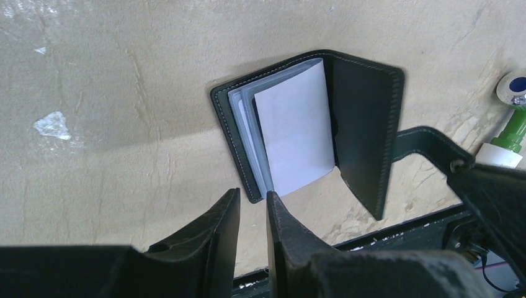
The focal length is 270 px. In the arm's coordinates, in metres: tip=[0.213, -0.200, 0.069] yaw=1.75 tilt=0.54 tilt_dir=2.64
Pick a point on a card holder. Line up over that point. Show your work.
Card holder: at (364, 82)
Where the gripper would land: (226, 150)
Offset right in the picture ≈ 0.071 m
Offset up in the picture ≈ 0.057 m
Picture right, in the arm's axes = (cos(yaw), sin(yaw)) = (cos(1.75), sin(1.75)) = (-0.178, 0.984)
Picture up, in the arm's axes = (-sin(yaw), cos(yaw)) = (-0.984, -0.178)
Move = offset right · picture right + offset up · picture up = 0.071 · (-0.178, 0.984) + 0.057 · (-0.984, -0.178) = (-0.069, 0.060) m
Goal = tip + move = (0.213, -0.200) + (-0.069, 0.060) = (0.144, -0.140) m
Distance to move = √((-0.069)² + 0.060²) = 0.091 m
Already lined up (within 0.02 m)? 0.091 ≥ 0.02, so no
